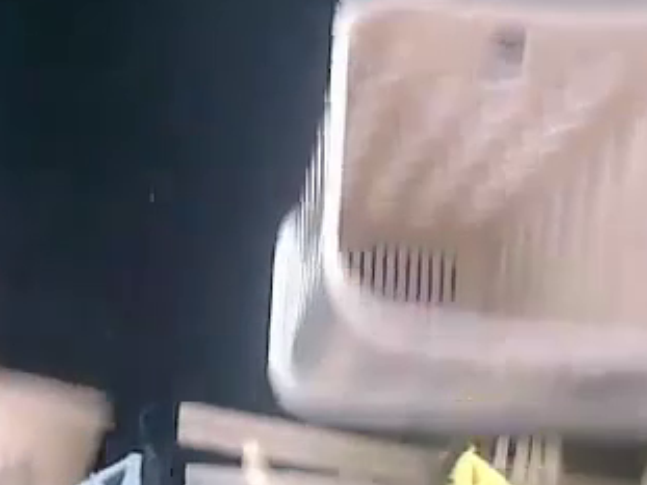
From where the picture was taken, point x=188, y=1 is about 34.5 centimeters away.
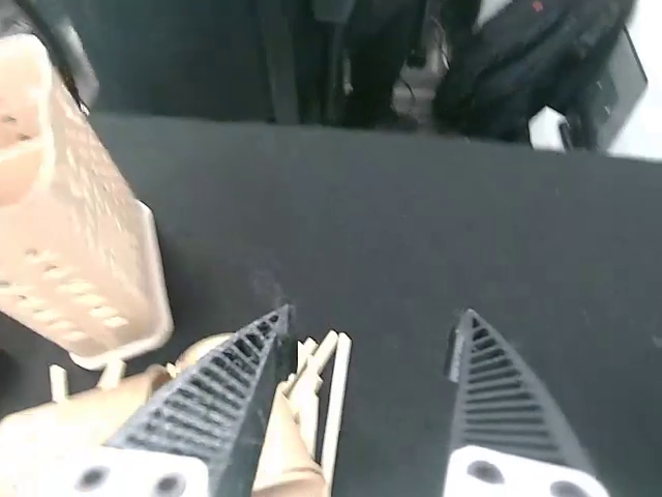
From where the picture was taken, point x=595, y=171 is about 38.8 centimeters away.
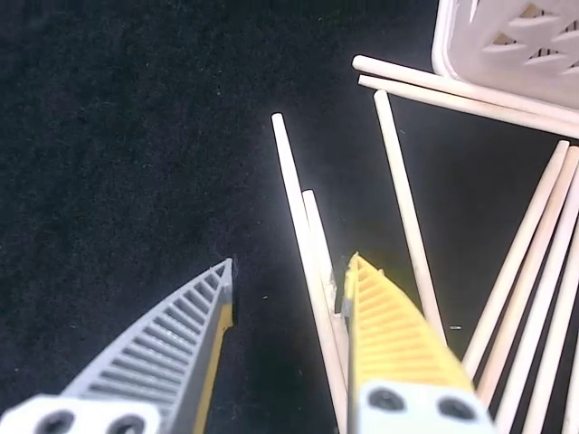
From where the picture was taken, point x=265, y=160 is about 17.5 centimeters away.
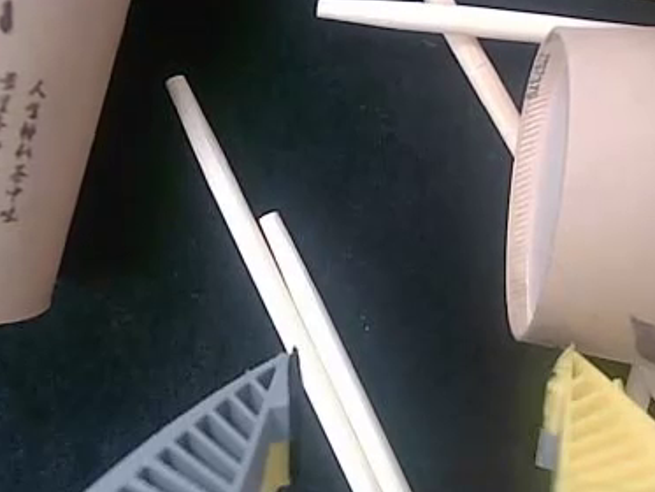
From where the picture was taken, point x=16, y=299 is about 15.2 centimeters away.
